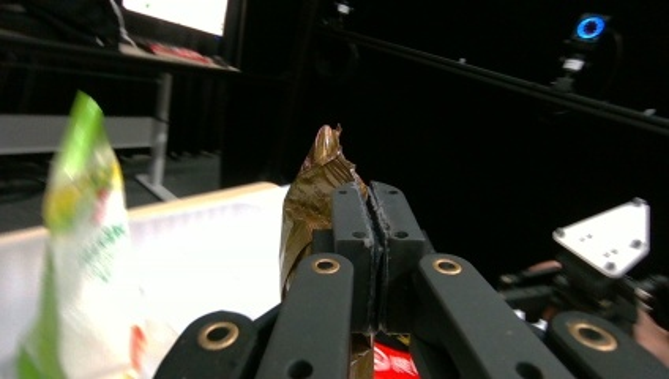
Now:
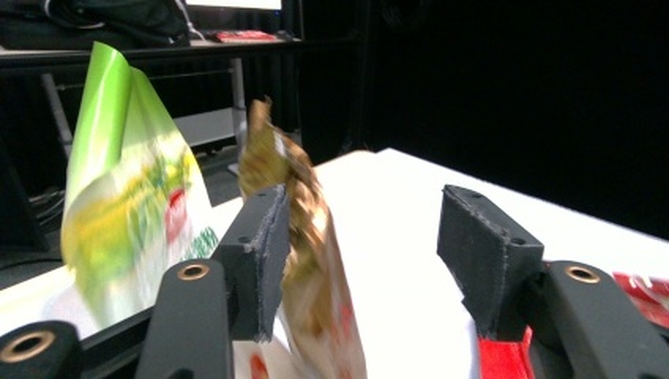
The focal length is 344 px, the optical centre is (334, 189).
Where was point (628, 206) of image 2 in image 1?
[487, 260]
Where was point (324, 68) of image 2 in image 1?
[253, 100]
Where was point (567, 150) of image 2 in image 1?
[448, 209]
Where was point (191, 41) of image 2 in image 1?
[121, 46]
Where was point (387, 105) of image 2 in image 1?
[308, 144]
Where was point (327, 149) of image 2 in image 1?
[245, 174]
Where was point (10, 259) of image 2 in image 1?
out of view
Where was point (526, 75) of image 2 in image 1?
[423, 141]
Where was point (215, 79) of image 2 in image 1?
[140, 87]
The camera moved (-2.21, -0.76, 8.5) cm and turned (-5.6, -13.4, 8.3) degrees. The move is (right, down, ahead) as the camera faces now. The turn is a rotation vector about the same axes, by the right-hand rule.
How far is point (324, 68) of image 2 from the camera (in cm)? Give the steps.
Match in image 1: (253, 100)
Lens distortion: small
Corrected for the turn = (253, 100) rotated by (5.6, 13.4, -8.3) degrees = (319, 73)
Parallax in x = 319 - 324 = -5 px, too small to triangulate
Estimated depth ≈ 144.9 cm
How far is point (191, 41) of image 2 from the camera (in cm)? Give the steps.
Match in image 1: (121, 46)
Lens distortion: small
Corrected for the turn = (121, 46) rotated by (5.6, 13.4, -8.3) degrees = (195, 49)
Parallax in y = 49 - 41 = 8 px, too small to triangulate
Estimated depth ≈ 109.5 cm
